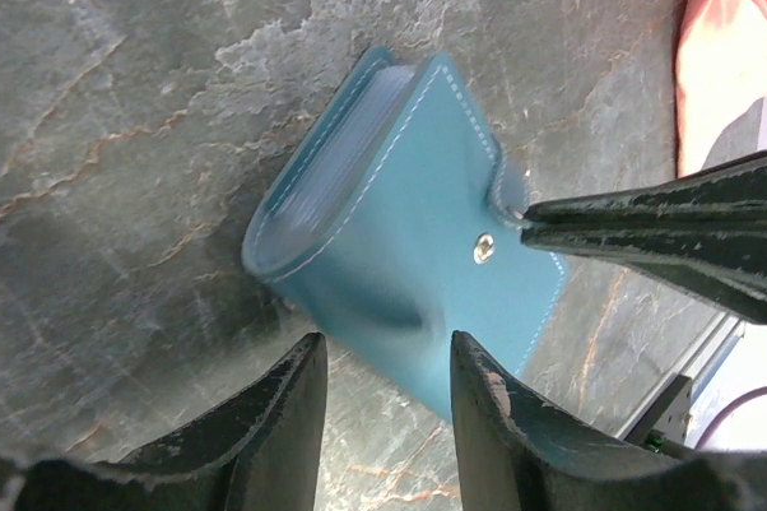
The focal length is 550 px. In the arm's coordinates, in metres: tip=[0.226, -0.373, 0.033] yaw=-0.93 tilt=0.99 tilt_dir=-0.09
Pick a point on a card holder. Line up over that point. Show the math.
Card holder: at (407, 256)
Where the gripper would land: (386, 345)
Error right in the picture ≈ 0.002 m
Error up in the picture ≈ 0.025 m
Picture right, in the arm's axes = (cos(yaw), sin(yaw)) = (cos(-0.93), sin(-0.93)) = (0.598, -0.802)
Picture up, in the arm's axes = (-sin(yaw), cos(yaw)) = (0.802, 0.598)
Move = error right · picture right + error up · picture up = 0.002 · (0.598, -0.802) + 0.025 · (0.802, 0.598) = (0.021, 0.013) m
Goal = tip + move = (0.226, -0.373) + (0.021, 0.013) = (0.247, -0.360) m
Distance to move = √(0.021² + 0.013²) = 0.025 m
Lined up to begin with (within 0.02 m)? 0.025 ≥ 0.02, so no
